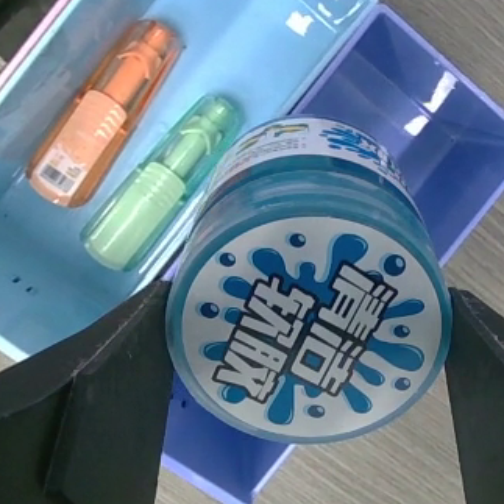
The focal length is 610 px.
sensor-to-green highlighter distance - 0.26 m
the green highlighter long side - 0.09 m
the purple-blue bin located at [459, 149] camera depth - 0.27 m
